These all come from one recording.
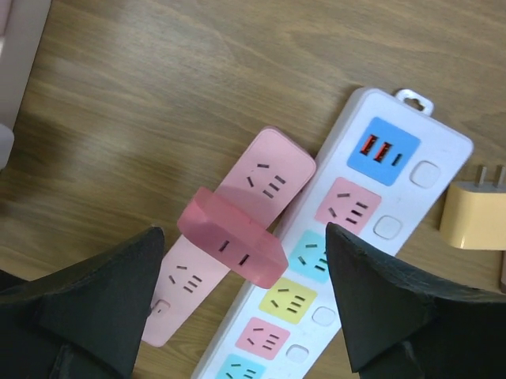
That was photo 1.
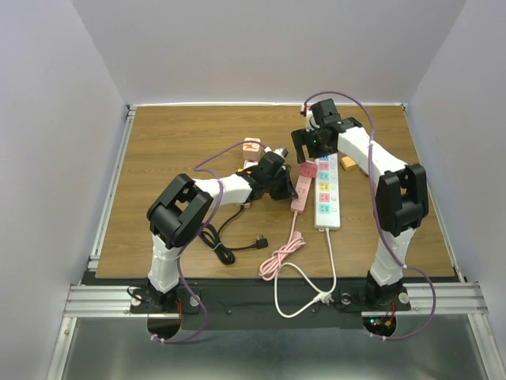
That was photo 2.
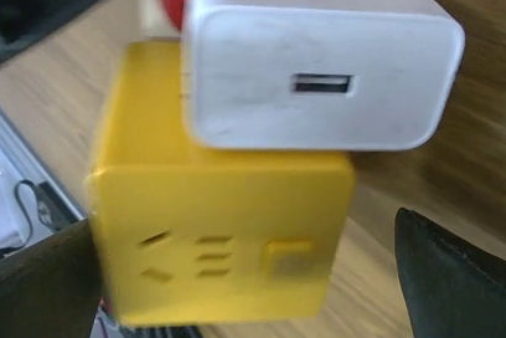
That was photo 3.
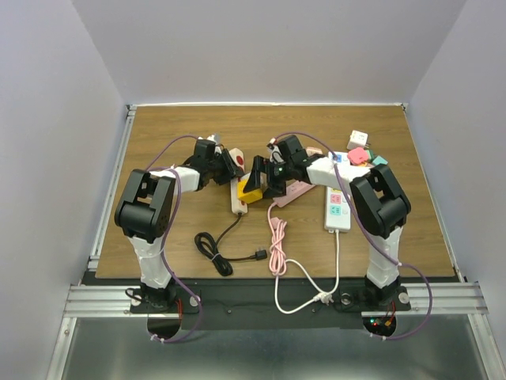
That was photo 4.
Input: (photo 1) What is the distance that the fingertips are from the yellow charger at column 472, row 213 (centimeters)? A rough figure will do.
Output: roughly 16 cm
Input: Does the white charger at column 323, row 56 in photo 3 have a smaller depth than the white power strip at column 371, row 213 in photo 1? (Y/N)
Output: Y
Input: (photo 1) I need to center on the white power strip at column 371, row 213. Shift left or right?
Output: right
